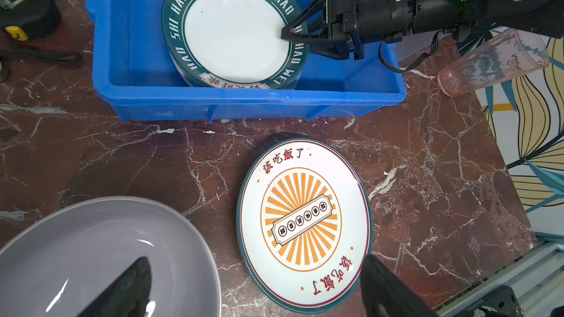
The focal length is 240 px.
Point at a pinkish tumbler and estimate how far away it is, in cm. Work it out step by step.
Pixel: (494, 65)
Edge pixels: (484, 42), (498, 83)
Size in pixels = √((498 − 484)² + (83 − 42)²) = 43 px
True size ≈ 7.8 cm
Depth = focal length × true size ÷ size in pixels = 240 × 7.8 ÷ 43 = 43.5 cm
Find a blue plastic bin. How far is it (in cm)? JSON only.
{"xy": [247, 101], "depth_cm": 24.1}
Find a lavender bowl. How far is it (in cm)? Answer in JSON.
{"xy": [65, 269], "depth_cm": 21.1}
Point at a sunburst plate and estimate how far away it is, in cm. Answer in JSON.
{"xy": [303, 225], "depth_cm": 32.4}
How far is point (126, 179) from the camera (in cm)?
26.9
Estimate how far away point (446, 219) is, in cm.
41.9
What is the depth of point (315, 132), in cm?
37.7
